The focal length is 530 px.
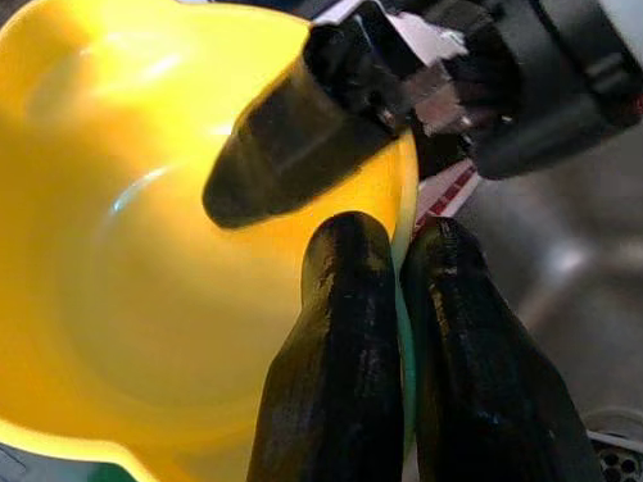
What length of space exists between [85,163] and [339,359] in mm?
136

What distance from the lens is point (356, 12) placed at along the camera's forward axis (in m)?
0.107

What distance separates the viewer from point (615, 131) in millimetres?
85

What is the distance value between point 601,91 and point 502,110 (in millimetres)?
18

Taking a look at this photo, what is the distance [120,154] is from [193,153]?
23 mm

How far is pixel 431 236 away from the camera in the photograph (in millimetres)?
89

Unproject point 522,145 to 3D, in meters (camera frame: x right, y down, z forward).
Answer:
(0.039, -0.018, 0.095)

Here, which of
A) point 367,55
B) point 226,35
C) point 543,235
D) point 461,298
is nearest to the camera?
point 461,298

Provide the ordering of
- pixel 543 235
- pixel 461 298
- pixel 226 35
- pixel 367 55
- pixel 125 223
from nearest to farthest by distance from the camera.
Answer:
pixel 461 298
pixel 367 55
pixel 226 35
pixel 125 223
pixel 543 235

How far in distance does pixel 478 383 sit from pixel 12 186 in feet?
0.470

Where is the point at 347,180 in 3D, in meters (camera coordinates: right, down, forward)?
(0.007, -0.017, 0.142)

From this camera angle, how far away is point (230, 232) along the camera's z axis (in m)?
0.165

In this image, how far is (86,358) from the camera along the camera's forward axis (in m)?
0.144

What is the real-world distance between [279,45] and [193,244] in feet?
0.222

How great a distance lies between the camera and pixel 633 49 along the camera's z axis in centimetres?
7.2

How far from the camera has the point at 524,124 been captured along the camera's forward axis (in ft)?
0.303

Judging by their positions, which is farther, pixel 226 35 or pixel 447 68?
pixel 226 35

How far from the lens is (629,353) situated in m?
0.393

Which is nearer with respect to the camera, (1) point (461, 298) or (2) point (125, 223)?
(1) point (461, 298)

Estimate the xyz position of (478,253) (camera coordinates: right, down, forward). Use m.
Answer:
(0.026, 0.002, 0.084)

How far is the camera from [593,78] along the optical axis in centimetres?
8.0

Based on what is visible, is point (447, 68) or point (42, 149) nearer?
point (447, 68)

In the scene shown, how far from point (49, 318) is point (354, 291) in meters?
0.111
